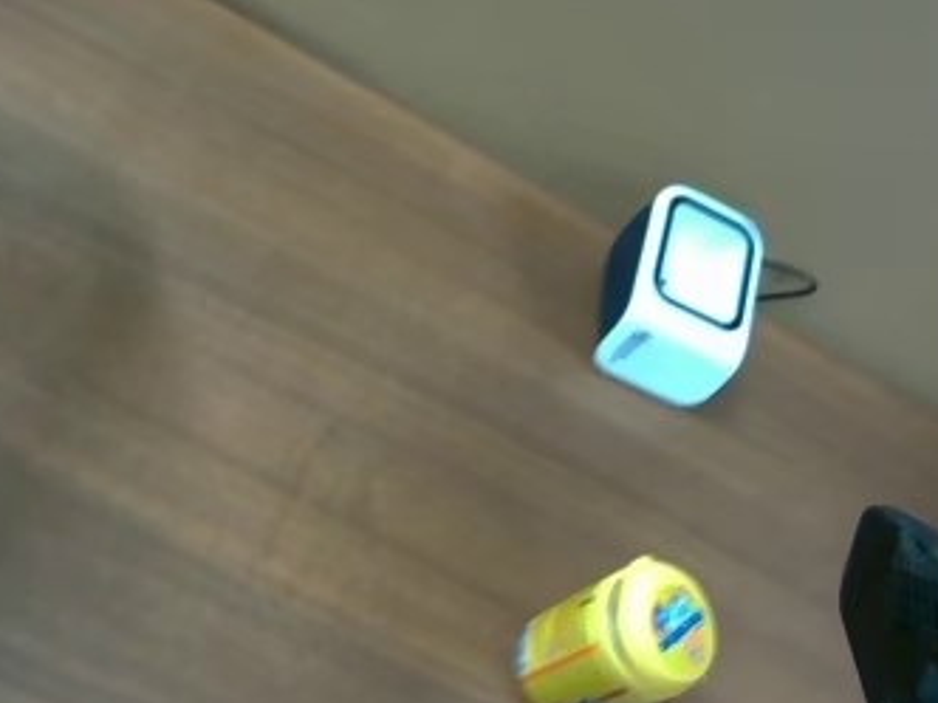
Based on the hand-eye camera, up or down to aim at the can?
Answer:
down
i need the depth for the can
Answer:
approximately 39.6 cm
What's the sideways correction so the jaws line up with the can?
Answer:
right: 10.0 cm
